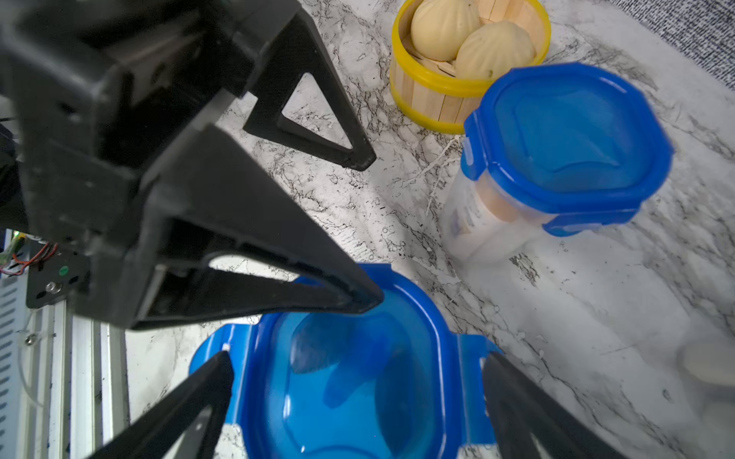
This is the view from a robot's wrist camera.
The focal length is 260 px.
The spot at pixel (394,280) sits 109 mm from the camera.
The camera is separated from the spot at pixel (516,262) by 249 mm.
The camera is separated from the spot at pixel (502,357) by 88 mm.
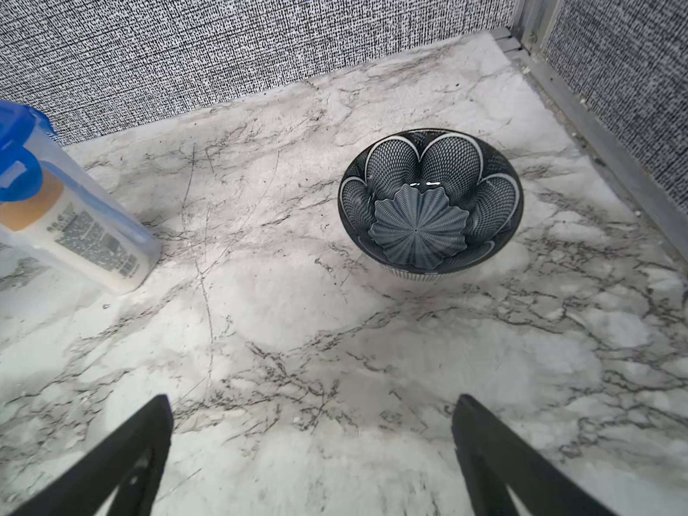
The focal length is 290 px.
The spot at pixel (367,268) sits 245 mm from the camera.
The camera is separated from the spot at pixel (566,79) by 361 mm.
The camera is separated from the spot at pixel (272,259) by 261 mm.
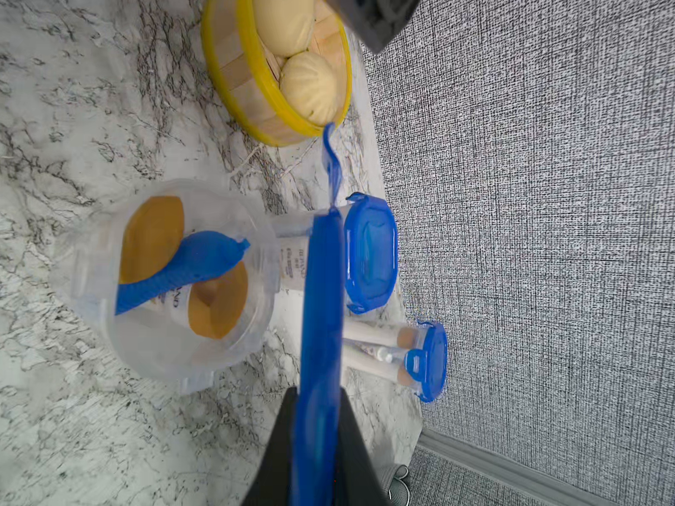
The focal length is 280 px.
The spot at pixel (433,423) sits 712 mm from the camera.
The camera is separated from the spot at pixel (641,271) by 441 mm.
The camera is separated from the spot at pixel (403,458) by 667 mm.
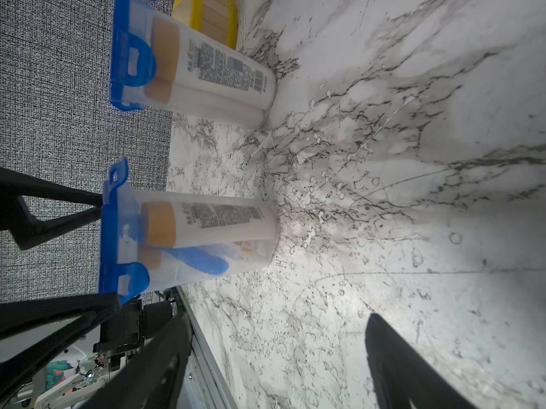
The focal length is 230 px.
The spot at pixel (337,214) sits 180 mm from the camera.
The camera is separated from the spot at pixel (194,178) by 476 mm.
The camera is separated from the spot at pixel (144,276) by 159 mm.
